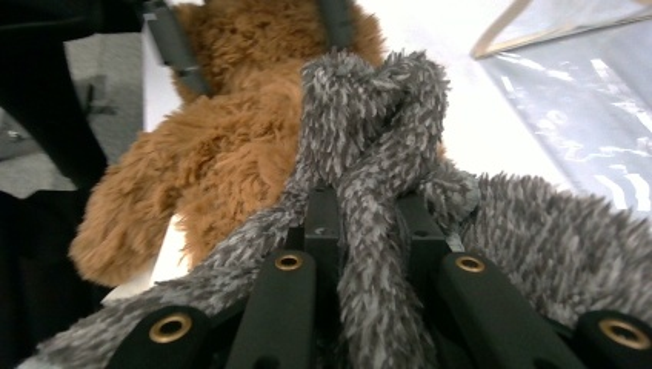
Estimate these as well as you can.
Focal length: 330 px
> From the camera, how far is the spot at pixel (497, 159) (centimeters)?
25.2 cm.
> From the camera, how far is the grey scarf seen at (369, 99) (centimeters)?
10.2 cm.
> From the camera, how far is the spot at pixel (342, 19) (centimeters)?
14.9 cm.
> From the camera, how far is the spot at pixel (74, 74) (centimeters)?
134.8 cm.
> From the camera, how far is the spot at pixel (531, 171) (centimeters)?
24.5 cm.
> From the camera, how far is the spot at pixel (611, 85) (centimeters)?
28.9 cm.
